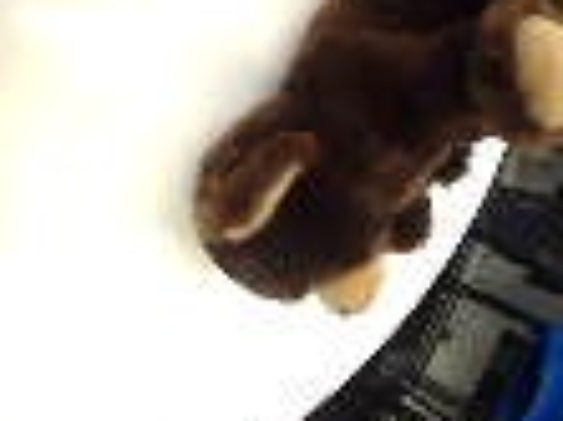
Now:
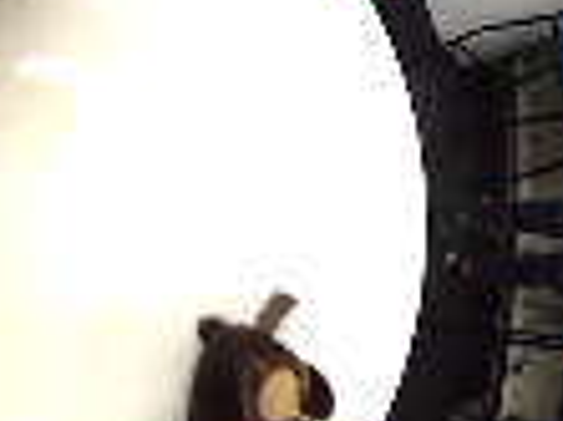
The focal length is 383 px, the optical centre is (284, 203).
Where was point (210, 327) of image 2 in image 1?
out of view
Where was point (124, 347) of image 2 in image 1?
out of view
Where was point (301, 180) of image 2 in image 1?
out of view
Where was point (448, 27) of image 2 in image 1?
out of view
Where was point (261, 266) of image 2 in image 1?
out of view
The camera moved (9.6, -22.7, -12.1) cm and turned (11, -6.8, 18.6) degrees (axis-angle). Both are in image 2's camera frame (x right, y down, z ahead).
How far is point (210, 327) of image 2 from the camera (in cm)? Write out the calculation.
Same point in image 1: out of view, so can't triangulate
Estimated depth: about 33.5 cm
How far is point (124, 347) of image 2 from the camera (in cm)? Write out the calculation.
Same point in image 1: out of view, so can't triangulate
Estimated depth: about 30.6 cm
